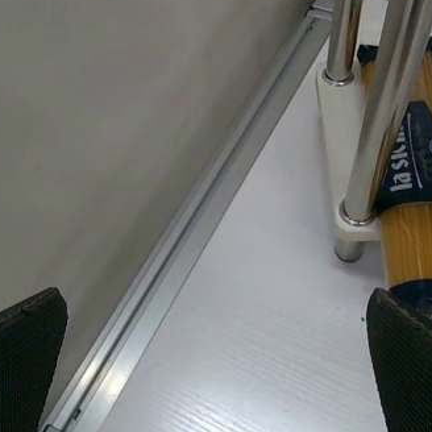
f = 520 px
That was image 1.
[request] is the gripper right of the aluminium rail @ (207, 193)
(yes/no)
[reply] yes
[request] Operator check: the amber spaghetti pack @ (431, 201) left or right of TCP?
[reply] right
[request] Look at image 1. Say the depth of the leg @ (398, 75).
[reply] 0.287 m
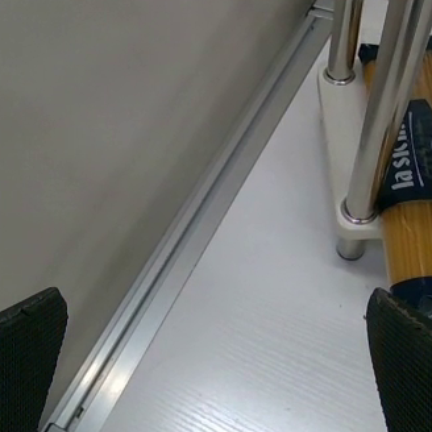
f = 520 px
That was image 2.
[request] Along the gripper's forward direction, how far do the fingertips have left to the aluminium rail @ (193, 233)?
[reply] 0.240 m
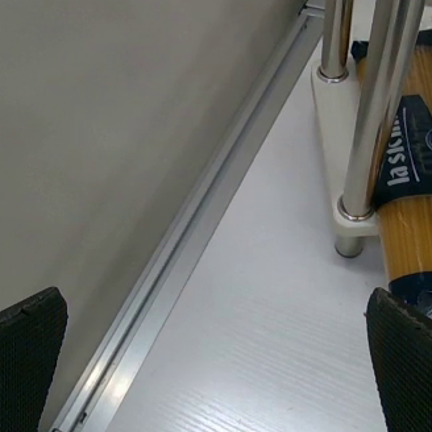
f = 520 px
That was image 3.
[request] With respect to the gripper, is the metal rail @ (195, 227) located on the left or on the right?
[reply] left
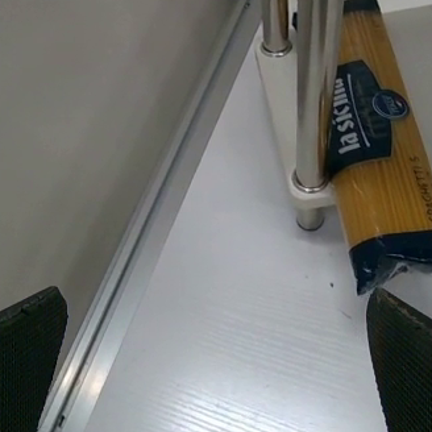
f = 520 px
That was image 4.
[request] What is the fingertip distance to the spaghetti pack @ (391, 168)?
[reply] 0.277 m
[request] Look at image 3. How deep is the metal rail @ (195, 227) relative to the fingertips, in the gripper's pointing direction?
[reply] 0.249 m
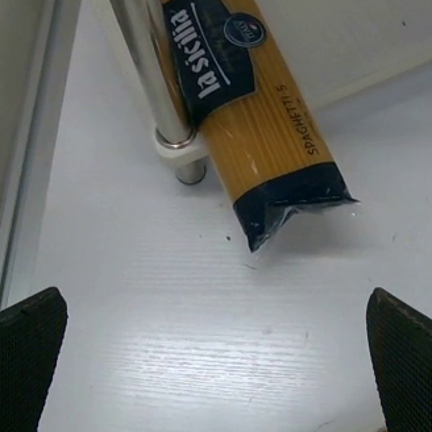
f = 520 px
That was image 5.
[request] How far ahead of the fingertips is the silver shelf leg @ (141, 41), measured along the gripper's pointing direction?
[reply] 0.172 m
